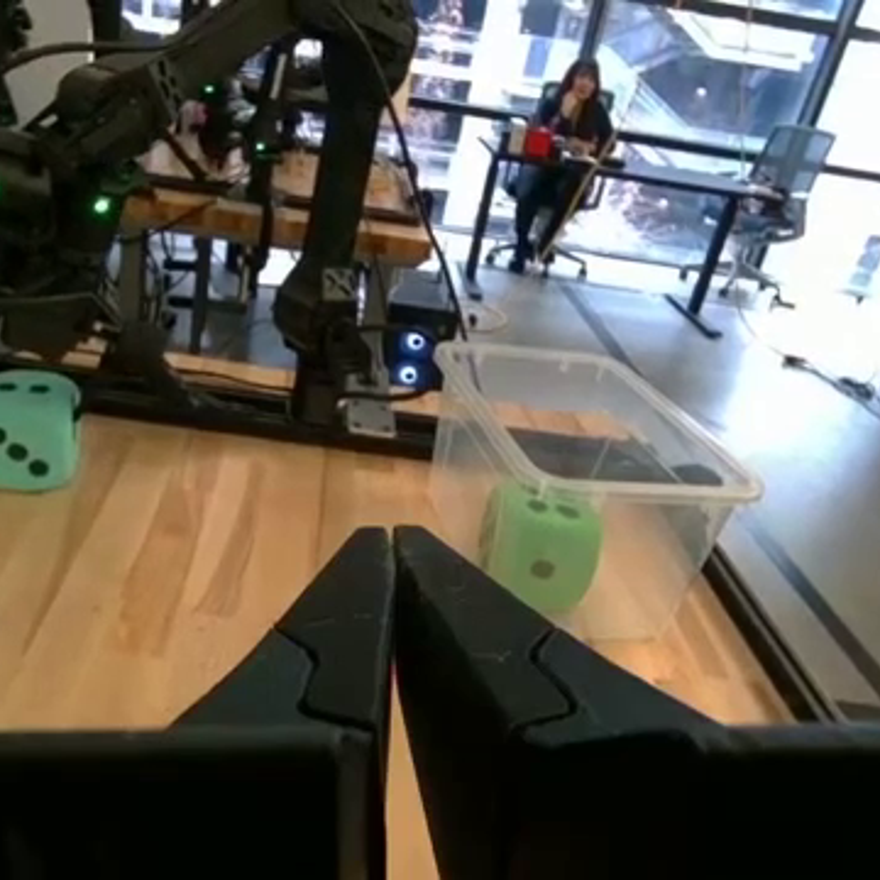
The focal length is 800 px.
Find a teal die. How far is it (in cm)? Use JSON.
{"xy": [23, 416], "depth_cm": 66.1}
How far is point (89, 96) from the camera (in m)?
0.54
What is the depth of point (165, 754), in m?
0.04
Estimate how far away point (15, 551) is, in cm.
60.3
